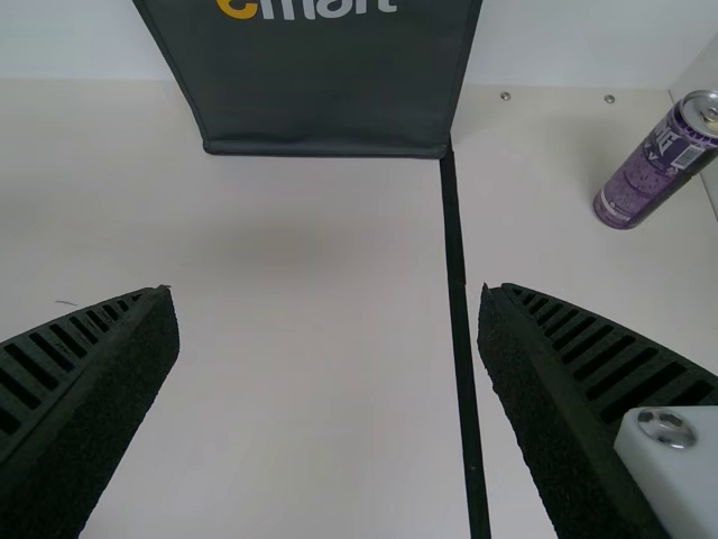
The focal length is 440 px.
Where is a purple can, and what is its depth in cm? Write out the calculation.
Position in the image: (654, 165)
Opposite edges: (643, 140), (685, 182)
Size in the image = √((685 − 643)² + (182 − 140)²) = 59 px
Real size ≈ 5.5 cm
Distance from the camera = focal length × real size / size in the image = 440 × 5.5 / 59 = 41.0 cm
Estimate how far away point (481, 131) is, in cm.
55.6
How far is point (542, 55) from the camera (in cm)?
55.1
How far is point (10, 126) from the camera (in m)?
0.546
